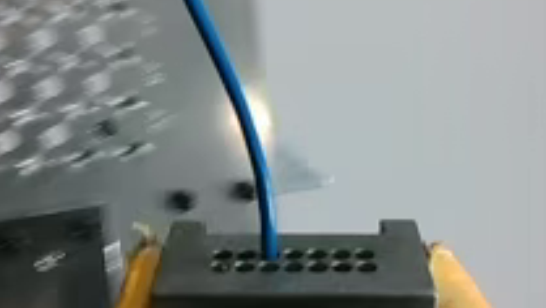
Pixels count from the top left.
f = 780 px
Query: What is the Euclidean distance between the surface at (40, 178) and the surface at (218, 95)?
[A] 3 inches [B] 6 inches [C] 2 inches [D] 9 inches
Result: A
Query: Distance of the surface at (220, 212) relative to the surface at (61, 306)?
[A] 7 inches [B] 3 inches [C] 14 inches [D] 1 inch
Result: B
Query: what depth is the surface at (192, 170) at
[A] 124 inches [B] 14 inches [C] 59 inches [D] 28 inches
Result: B
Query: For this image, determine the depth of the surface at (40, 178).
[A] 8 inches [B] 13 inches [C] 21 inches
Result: B
